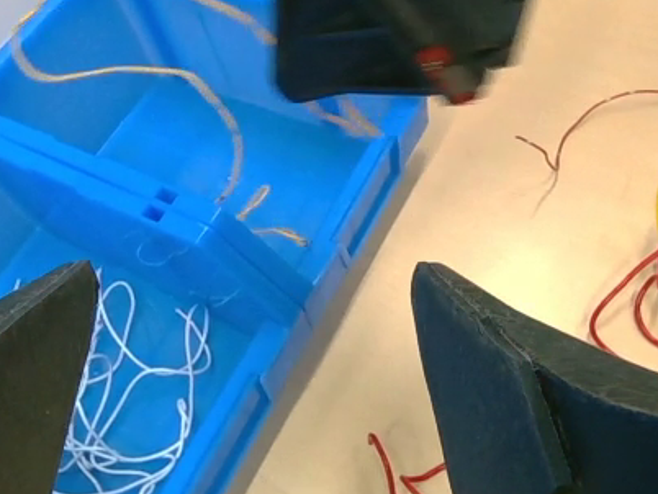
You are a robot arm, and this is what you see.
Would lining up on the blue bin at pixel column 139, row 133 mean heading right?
No
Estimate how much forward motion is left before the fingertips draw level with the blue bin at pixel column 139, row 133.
Roughly 26.0 centimetres ahead of the tips.
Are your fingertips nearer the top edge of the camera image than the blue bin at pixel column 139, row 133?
No.
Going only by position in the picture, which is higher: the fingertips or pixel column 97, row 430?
In the picture, the fingertips appear higher than pixel column 97, row 430.
